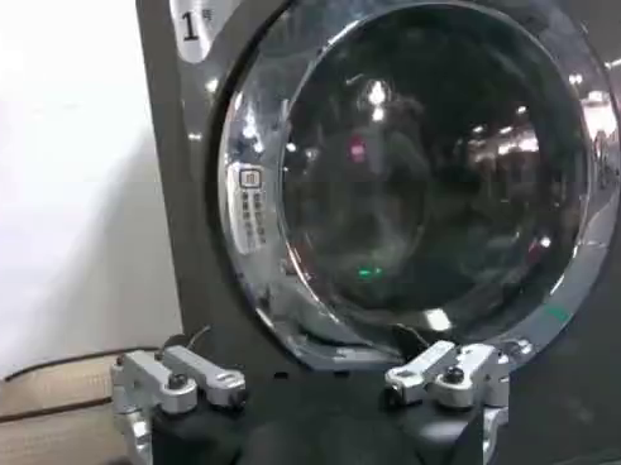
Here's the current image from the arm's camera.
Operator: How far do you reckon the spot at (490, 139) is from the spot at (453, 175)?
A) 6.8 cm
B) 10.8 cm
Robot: A
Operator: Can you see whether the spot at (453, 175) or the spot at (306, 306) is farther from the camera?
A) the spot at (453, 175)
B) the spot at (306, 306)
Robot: A
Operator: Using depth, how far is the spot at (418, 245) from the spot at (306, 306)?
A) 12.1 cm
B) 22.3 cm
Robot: B
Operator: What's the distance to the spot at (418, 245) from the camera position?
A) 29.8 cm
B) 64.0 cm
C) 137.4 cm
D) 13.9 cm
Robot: B
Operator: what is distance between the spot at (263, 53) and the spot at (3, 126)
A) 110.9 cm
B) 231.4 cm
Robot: A
